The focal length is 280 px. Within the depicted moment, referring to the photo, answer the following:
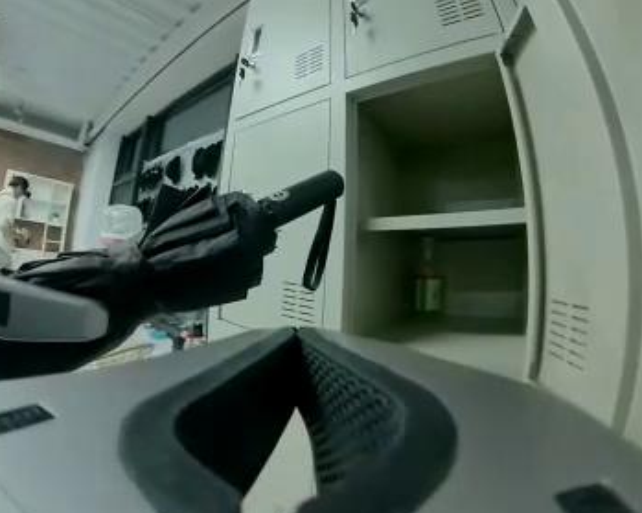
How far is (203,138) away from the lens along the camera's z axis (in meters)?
1.954

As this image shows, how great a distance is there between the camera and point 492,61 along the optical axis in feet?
0.956

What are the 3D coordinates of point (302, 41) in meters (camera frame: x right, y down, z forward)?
(-0.034, -0.439, 0.462)

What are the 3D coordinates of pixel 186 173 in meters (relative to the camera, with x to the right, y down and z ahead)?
(-1.119, -0.657, 2.077)

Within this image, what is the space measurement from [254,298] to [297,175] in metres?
0.237

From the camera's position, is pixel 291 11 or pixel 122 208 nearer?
pixel 291 11

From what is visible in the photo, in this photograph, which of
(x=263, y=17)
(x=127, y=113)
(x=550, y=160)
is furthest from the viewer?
(x=127, y=113)

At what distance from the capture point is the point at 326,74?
16.90 inches

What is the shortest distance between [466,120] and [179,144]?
2.571 m

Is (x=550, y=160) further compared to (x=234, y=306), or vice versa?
(x=234, y=306)

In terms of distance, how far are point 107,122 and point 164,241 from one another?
3.917m

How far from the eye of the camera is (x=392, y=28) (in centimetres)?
35.6

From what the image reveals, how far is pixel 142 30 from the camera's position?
1558 mm

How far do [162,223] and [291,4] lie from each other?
649 mm

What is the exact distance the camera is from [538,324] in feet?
0.911

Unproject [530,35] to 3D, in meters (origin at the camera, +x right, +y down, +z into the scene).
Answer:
(0.248, -0.234, 0.211)

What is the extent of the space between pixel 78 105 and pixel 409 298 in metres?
4.318

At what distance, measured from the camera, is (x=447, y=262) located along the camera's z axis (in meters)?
0.677

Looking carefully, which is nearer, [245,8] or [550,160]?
[550,160]

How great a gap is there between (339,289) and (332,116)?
28.0cm

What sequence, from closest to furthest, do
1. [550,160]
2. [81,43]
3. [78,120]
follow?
[550,160] < [81,43] < [78,120]

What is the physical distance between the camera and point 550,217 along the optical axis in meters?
0.258

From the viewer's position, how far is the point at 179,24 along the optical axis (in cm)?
158.1
